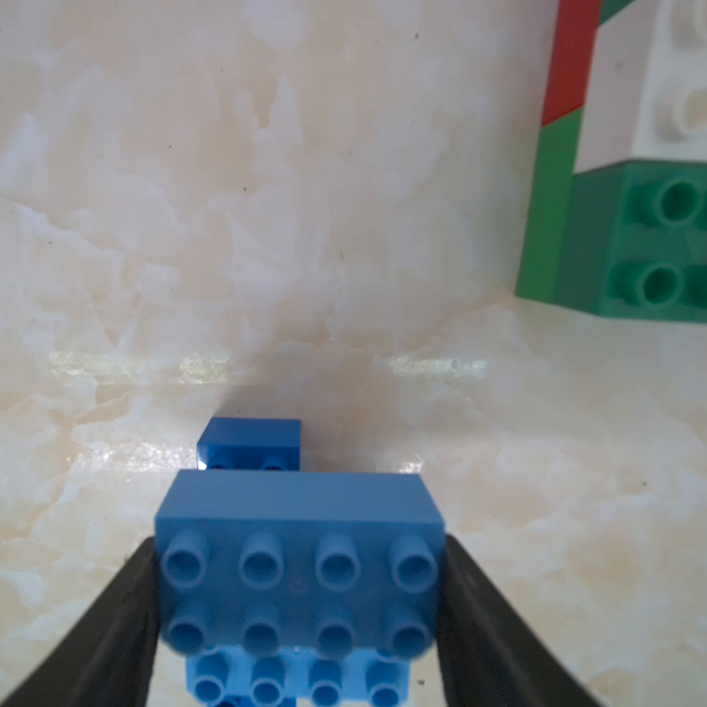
If y coordinates were measured upward from the bottom edge of the photo, which of the blue lego brick at (x=300, y=561) or the blue block at (x=367, y=679) would have the larger y?
(A) the blue block
(B) the blue lego brick
(B)

Reading the photo as a north-up map, which of the blue lego brick at (x=300, y=561) or the blue block at (x=367, y=679) would you reach first when walking in from its northern edge?
(A) the blue block
(B) the blue lego brick
(B)

